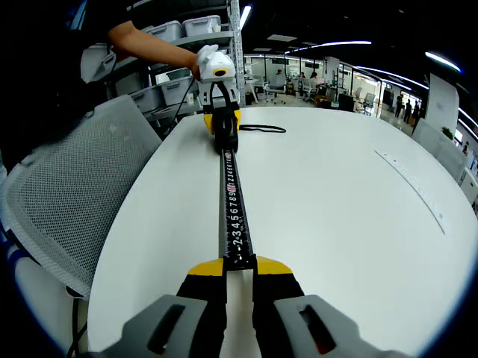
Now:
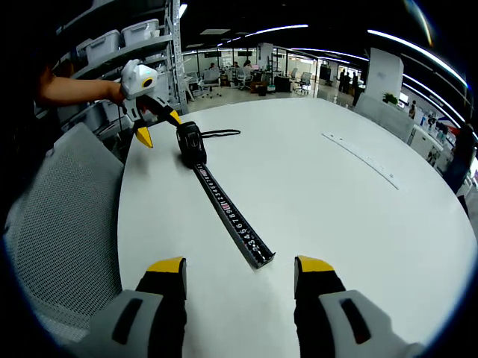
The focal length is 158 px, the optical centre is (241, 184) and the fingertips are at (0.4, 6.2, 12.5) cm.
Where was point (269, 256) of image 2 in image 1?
[248, 260]
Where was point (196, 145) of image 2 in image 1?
[226, 127]
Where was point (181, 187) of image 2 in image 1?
[201, 169]
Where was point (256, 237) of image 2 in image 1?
[245, 230]
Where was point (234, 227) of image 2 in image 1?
[226, 210]
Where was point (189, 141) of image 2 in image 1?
[220, 122]
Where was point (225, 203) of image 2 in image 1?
[233, 185]
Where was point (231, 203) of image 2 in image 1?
[238, 187]
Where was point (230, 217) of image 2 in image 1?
[229, 199]
